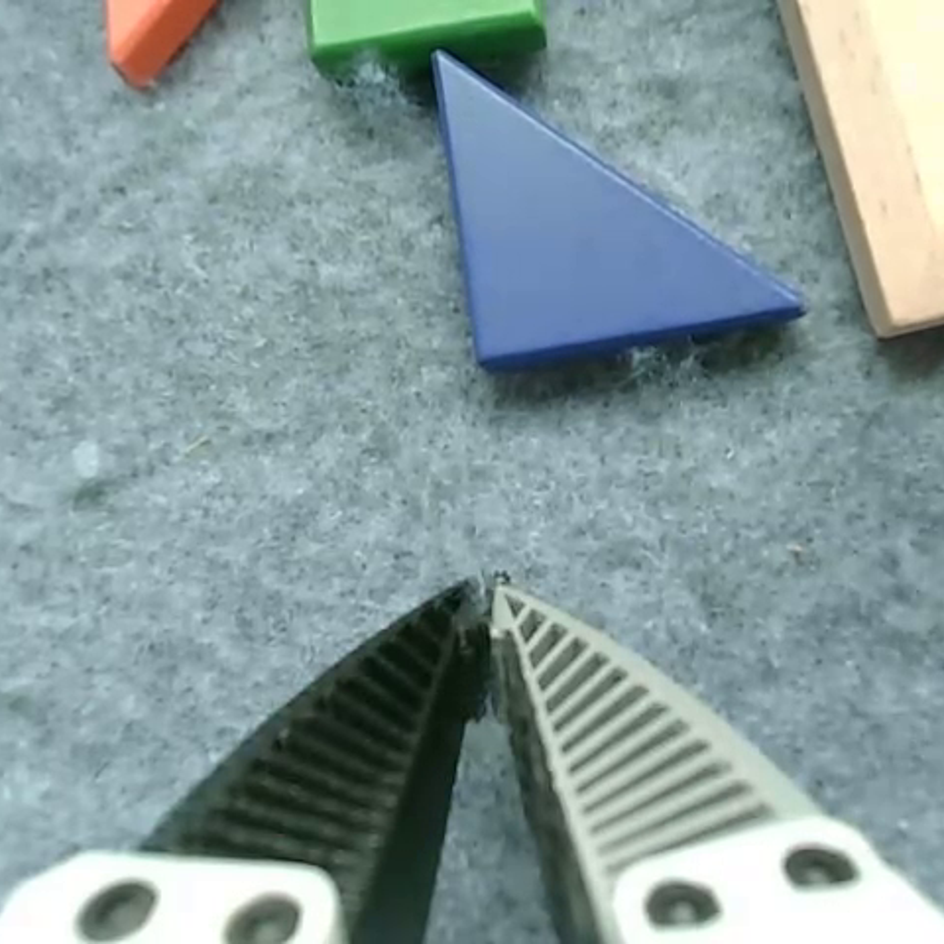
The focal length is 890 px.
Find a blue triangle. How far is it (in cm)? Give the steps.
Location: (567, 248)
Edges: (491, 369), (623, 176)
Apparent span = √((623 − 491)² + (369 − 176)²) = 234 px
True span ≈ 3.3 cm
Distance = focal length × true span / apparent span = 890 × 3.3 / 234 = 12.6 cm
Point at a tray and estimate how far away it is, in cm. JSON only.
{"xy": [882, 197], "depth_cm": 12.3}
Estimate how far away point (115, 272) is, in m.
0.143
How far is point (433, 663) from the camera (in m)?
0.113
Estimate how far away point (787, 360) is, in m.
0.133
